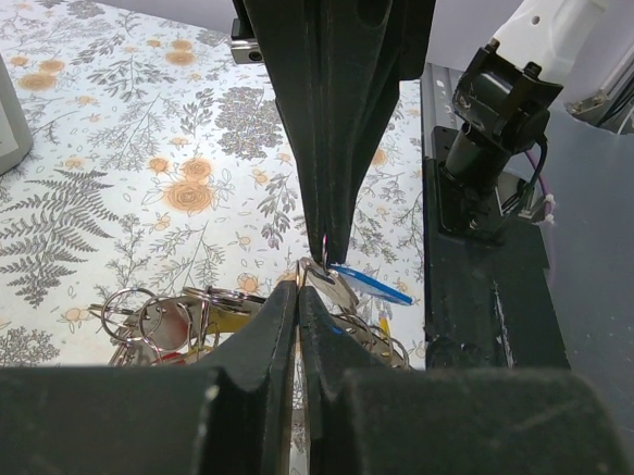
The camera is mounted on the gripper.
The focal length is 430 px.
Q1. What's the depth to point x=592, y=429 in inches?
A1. approx. 1.2 in

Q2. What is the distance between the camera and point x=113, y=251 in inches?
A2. approx. 13.8 in

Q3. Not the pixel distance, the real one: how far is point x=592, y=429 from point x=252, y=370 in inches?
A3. approx. 2.2 in

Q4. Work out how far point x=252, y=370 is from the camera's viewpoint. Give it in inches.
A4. approx. 3.0 in

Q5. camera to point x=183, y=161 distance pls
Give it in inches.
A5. approx. 17.4 in

